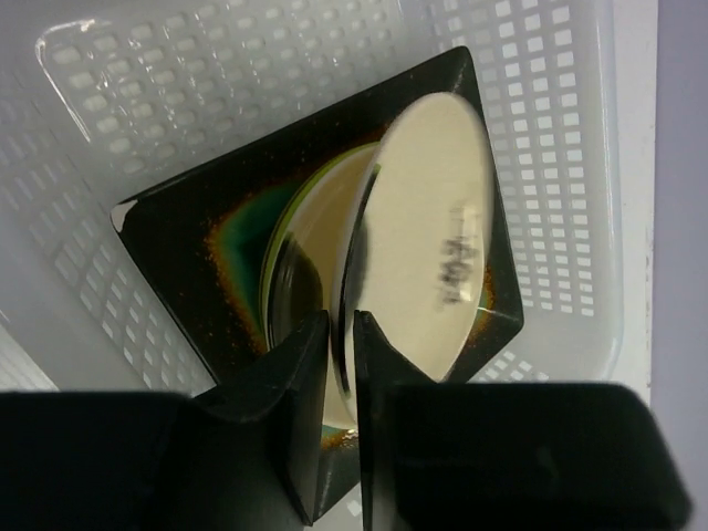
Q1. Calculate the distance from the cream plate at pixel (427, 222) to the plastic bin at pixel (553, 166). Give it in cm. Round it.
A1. 9 cm

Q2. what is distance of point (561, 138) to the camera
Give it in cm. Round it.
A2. 23 cm

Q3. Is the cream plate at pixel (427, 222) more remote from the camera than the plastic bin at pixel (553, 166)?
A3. No

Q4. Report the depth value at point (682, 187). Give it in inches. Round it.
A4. 19 in

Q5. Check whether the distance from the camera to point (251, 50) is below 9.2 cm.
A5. No

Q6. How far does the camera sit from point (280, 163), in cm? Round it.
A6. 19 cm

